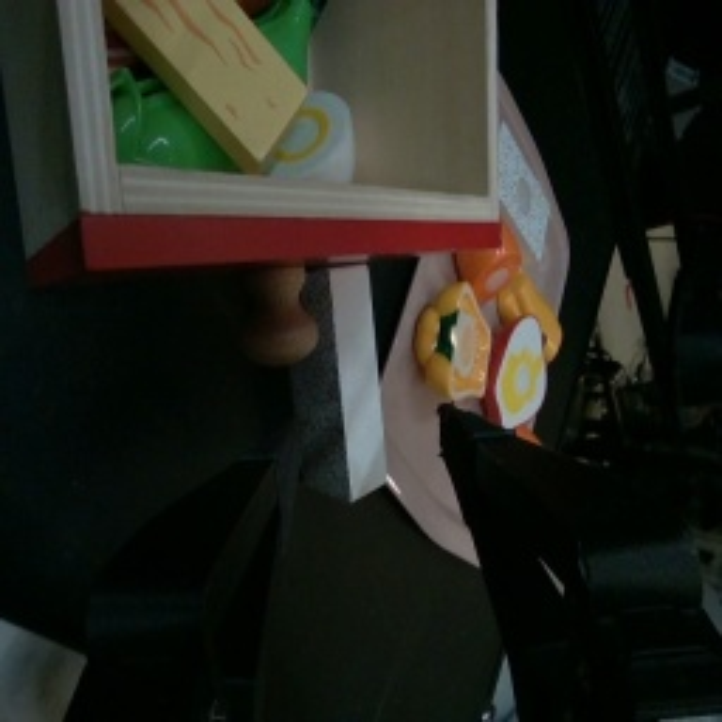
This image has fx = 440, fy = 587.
Input: Which sits further from the lens, the spot at [173, 458] or the box near [283, 193]? Use a full sentence.
Output: Between the box near [283, 193] and the spot at [173, 458], the object deeper in the scene is the spot at [173, 458].
Input: Which sits further from the lens, the spot at [164, 494] or the spot at [139, 241]? Use a full sentence.
Output: Between the spot at [139, 241] and the spot at [164, 494], the object deeper in the scene is the spot at [164, 494].
Input: Which sits further from the lens, the spot at [125, 469] or the spot at [260, 353]? Use a full sentence.
Output: Between the spot at [260, 353] and the spot at [125, 469], the object deeper in the scene is the spot at [125, 469].
Input: Depth of the spot at [63, 401] from the viewer? Tell me briefly.
Output: The depth of the spot at [63, 401] is 5.4 inches.
Input: From the viewpoint of this shot, is the spot at [9, 554] under 3 inches away?
Output: No.
